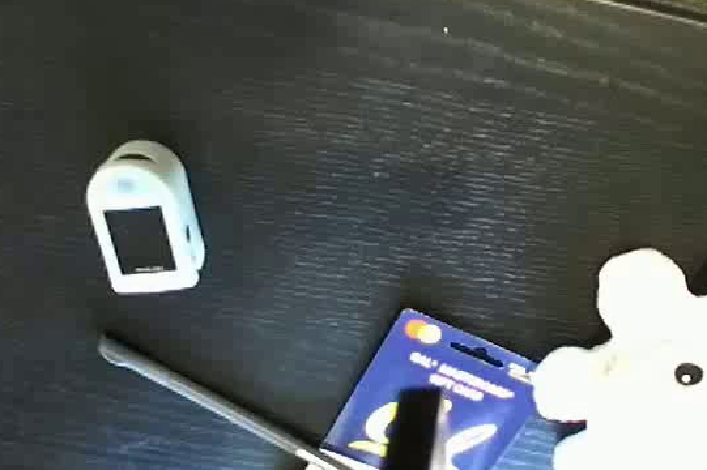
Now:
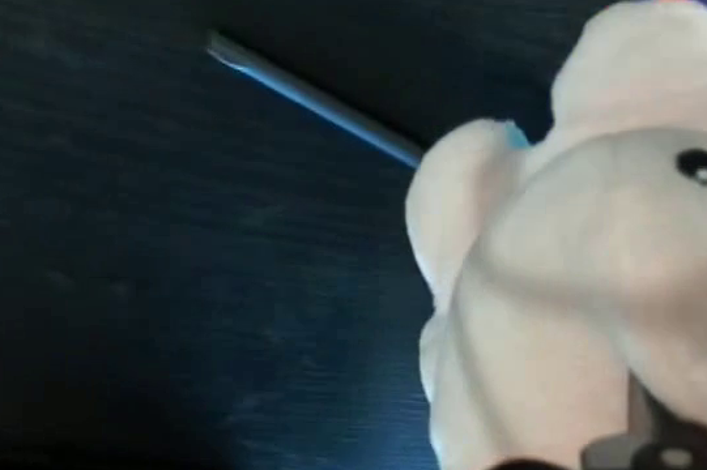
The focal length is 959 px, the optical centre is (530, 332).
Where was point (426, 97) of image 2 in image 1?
[261, 378]
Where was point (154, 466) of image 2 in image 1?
out of view
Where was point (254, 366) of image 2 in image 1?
out of view
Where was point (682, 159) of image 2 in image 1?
out of view
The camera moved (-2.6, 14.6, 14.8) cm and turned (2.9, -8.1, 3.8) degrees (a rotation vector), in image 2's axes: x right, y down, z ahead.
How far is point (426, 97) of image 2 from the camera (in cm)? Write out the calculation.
Match in image 1: (261, 378)
Lens distortion: small
Without the rotation = (261, 378) rotated by (-2.9, 8.1, -3.8) degrees = (407, 438)
Disparity in y = 438 - 97 = 341 px
Pixels from centre = 438 - 332 = 106 px
Depth = (focal length · move down - pixels from centre · move ahead) / disparity = (959 · 14.6 - 106 · 14.8) / 341 = (14001.4 - 1568.8) / 341 = 12432.6 / 341 = 36.5 cm
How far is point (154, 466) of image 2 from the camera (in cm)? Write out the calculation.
Match in image 1: out of view, so can't triangulate
Depth by eye ≈ 43.7 cm
